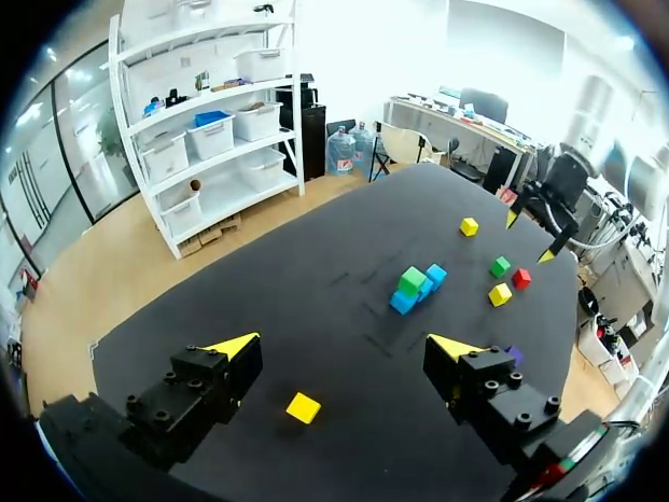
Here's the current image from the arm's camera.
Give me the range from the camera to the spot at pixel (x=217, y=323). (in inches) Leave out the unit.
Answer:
12.3
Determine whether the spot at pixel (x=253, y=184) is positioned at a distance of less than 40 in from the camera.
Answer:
No.
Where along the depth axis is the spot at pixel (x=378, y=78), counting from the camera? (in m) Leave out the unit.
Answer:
1.995
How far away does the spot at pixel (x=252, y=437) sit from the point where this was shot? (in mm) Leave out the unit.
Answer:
201
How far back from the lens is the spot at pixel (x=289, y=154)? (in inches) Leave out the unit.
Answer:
68.8
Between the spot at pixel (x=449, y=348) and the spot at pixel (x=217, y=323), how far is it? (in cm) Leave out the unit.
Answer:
33.9
